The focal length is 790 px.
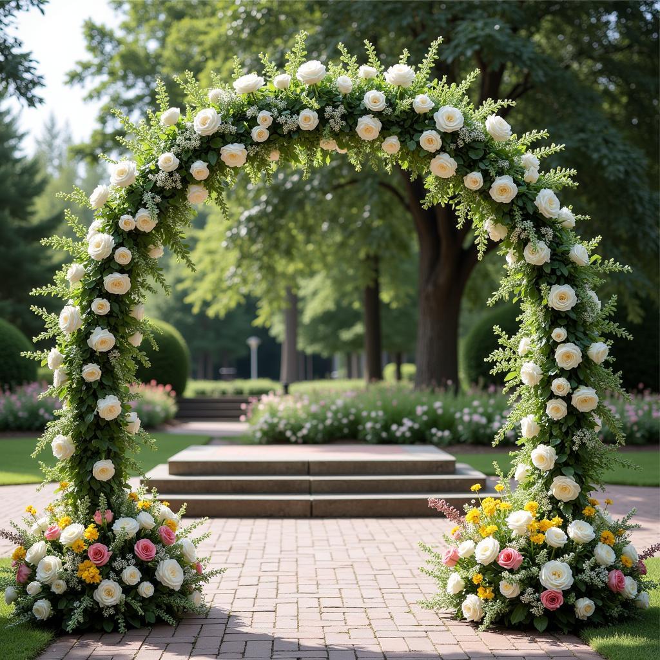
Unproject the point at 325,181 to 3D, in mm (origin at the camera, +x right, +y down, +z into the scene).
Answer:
(-97, -2972, 15758)

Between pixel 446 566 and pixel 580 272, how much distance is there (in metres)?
2.31

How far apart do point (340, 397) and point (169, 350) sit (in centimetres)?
914

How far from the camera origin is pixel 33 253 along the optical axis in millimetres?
30375

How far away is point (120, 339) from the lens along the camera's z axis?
556 centimetres

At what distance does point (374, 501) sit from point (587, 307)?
449cm

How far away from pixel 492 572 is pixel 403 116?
10.5 ft

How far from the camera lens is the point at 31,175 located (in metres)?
32.5

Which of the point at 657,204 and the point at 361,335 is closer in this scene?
the point at 657,204

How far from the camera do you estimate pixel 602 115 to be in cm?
1394

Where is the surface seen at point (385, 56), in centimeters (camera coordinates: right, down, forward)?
(104, -512, 1474)

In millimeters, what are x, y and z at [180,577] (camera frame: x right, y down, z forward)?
(-1006, 1660, 5289)

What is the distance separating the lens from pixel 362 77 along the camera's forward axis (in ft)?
18.4

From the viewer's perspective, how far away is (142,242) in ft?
18.4

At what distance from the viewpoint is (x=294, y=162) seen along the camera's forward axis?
572cm

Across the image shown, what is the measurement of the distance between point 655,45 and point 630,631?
13.8 meters

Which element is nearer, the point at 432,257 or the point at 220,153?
the point at 220,153

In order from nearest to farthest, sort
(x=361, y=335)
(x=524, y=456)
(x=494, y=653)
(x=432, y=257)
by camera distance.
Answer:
(x=494, y=653) < (x=524, y=456) < (x=432, y=257) < (x=361, y=335)

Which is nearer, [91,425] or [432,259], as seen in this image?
[91,425]

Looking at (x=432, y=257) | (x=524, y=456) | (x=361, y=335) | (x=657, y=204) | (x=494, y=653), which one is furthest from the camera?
(x=361, y=335)

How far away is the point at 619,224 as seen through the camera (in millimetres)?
13195

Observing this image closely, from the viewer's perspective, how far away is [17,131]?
34750 millimetres

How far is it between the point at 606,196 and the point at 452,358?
4.53 m
